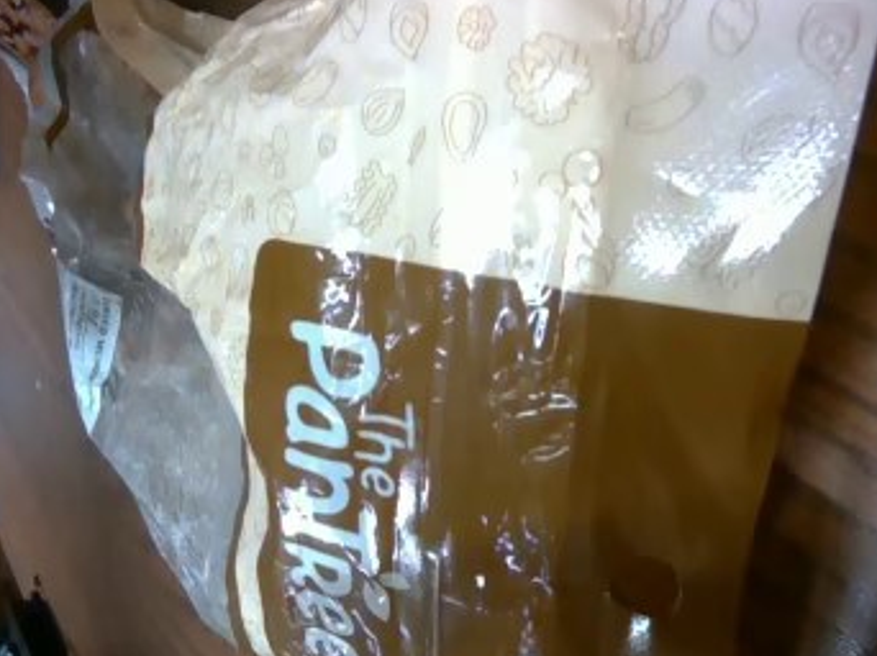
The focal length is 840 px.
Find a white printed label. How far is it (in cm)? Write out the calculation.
Location: (93, 303)
Edges: (91, 286), (99, 414)
Apparent span = sqrt((99 - 91)^2 + (414 - 286)^2) = 128 px
Actual span ≈ 3.0 cm
Depth = focal length * actual span / apparent span = 840 * 3.0 / 128 = 19.7 cm
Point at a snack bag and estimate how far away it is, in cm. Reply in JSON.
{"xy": [491, 198], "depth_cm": 9.5}
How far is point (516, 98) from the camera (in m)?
0.09
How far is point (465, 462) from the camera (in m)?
0.10
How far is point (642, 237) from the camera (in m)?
0.09
